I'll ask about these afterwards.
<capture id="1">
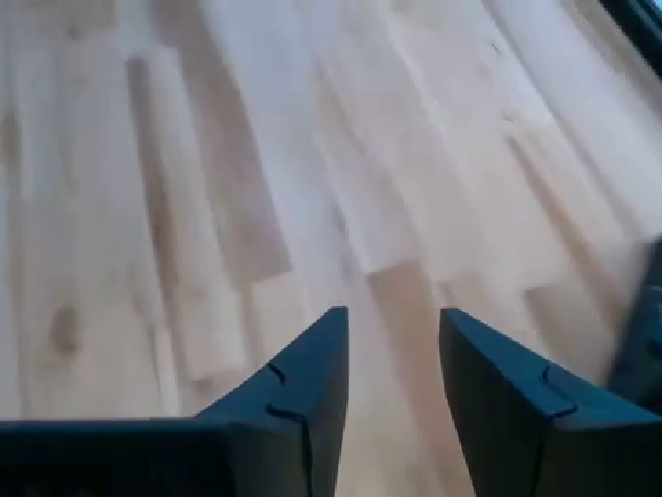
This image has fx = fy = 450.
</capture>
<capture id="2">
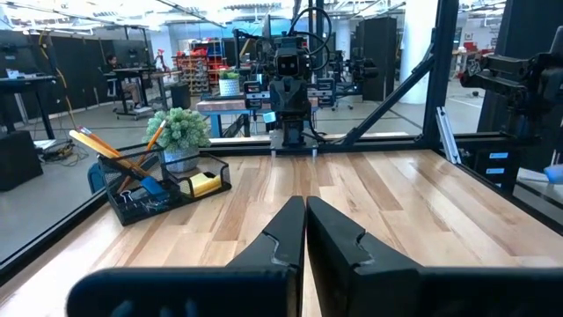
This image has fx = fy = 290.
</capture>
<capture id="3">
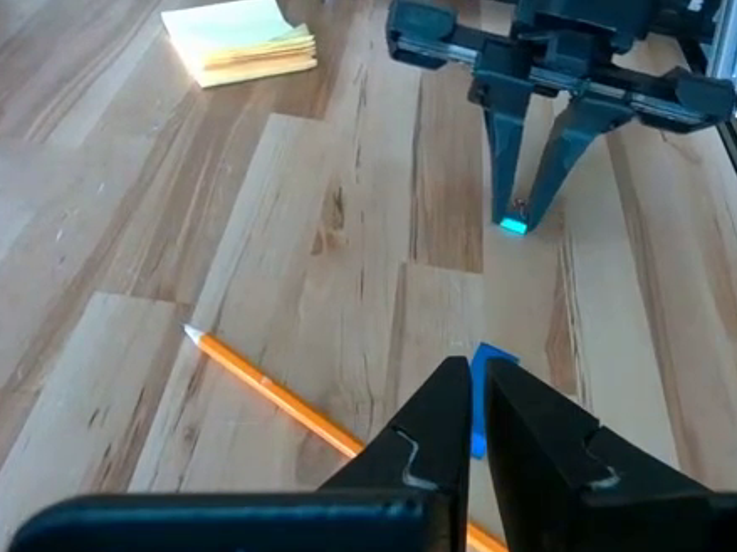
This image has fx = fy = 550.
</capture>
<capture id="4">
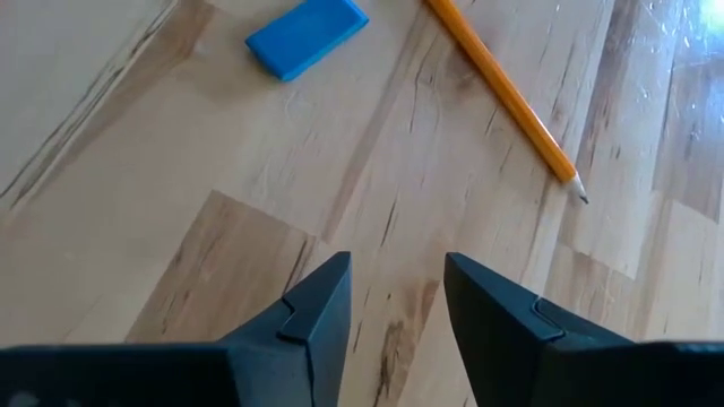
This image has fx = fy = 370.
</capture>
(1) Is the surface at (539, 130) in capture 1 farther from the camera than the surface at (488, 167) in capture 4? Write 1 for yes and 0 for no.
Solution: 1
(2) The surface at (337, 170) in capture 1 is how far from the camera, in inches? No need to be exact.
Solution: 13
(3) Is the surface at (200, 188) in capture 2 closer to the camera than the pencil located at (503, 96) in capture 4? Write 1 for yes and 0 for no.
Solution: 0
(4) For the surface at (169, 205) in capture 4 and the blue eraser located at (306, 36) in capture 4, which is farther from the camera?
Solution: blue eraser located at (306, 36) in capture 4
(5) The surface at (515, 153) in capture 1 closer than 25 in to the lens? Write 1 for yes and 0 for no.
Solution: 1
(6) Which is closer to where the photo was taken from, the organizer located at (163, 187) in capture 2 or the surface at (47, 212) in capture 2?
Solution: organizer located at (163, 187) in capture 2
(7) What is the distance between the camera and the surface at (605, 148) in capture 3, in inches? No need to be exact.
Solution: 14
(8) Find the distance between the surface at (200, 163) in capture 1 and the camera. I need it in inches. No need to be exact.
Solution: 13
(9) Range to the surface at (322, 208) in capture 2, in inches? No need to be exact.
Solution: 4
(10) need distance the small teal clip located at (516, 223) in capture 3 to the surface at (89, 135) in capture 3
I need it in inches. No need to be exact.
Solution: 10
